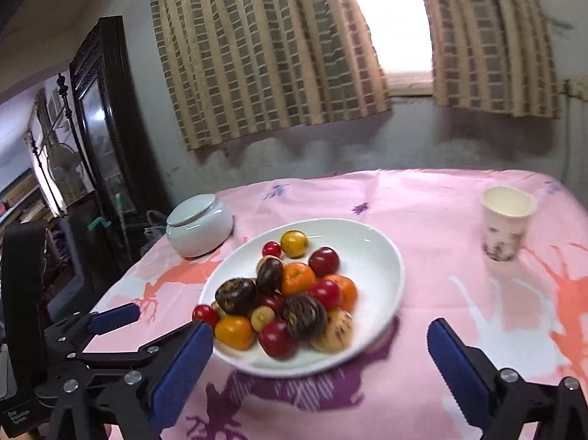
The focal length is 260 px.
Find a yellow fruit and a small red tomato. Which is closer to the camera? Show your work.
Yellow fruit: pixel (293, 242), depth ≈ 36.0 cm
Small red tomato: pixel (326, 291), depth ≈ 23.6 cm
Comparison: 23.6 < 36.0
Closer to the camera: small red tomato
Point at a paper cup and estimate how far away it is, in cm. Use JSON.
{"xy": [509, 207], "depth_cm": 25.8}
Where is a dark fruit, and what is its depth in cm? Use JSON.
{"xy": [274, 339], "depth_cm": 22.9}
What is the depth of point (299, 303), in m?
0.220
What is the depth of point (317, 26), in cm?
62.0
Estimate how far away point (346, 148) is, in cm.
95.8
